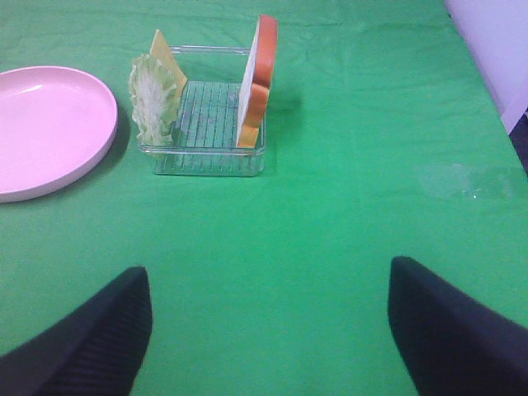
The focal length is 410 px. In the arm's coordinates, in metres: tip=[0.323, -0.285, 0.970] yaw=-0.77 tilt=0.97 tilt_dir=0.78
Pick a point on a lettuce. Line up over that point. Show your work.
Lettuce: at (155, 102)
Spot straight below the gripper: below the image
Gap right in the image: about -0.107 m
Gap up in the image: about 0.289 m
Image right, in the arm's axes = (cos(yaw), sin(yaw)) = (cos(-0.77), sin(-0.77)) = (0.718, -0.696)
Image up, in the arm's axes = (-sin(yaw), cos(yaw)) = (0.696, 0.718)
Move = gap right * image right + gap up * image up = -0.107 * (0.718, -0.696) + 0.289 * (0.696, 0.718) = (0.124, 0.282) m
Goal = tip + move = (0.323, -0.285) + (0.124, 0.282) = (0.447, -0.003) m
Length of the move = sqrt(0.124^2 + 0.282^2) = 0.308 m
Lined up to begin with (within 0.02 m)? 0.308 >= 0.02, so no
